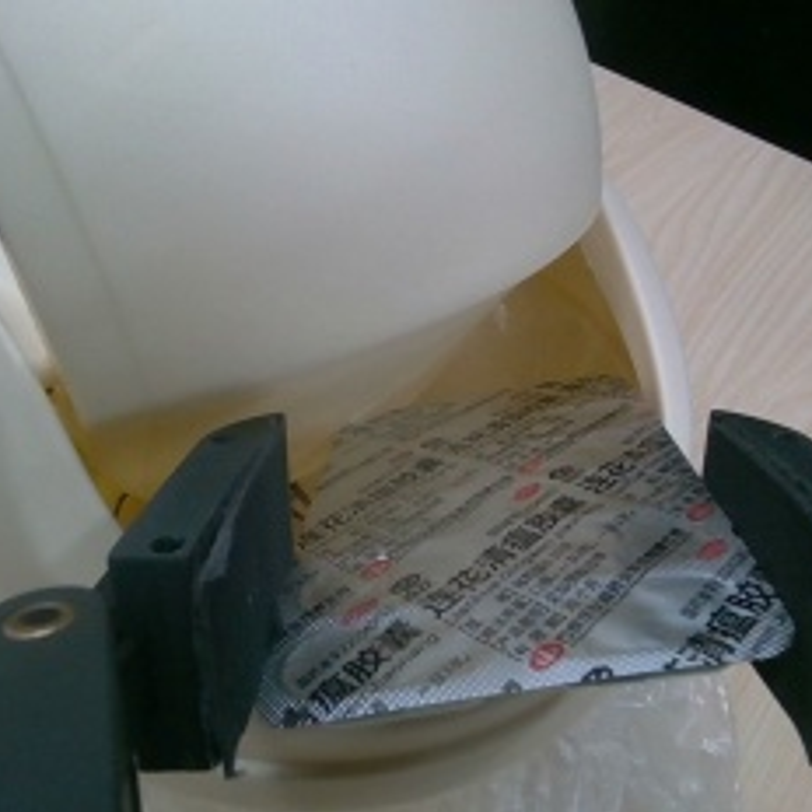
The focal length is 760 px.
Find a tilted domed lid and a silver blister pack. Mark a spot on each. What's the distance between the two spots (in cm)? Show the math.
Tilted domed lid: pixel (260, 194), depth ≈ 8.6 cm
Silver blister pack: pixel (523, 561), depth ≈ 9.1 cm
Difference in the image plane ≈ 5.2 cm
Depth difference = 9.1 - 8.6 = 0.5 cm
Straight-line distance = √(difference in the image plane² + depth difference²) = √(5.2² + 0.5²) = 5.2 cm
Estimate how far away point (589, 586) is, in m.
0.086
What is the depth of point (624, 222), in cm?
14.0
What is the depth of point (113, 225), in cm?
8.3
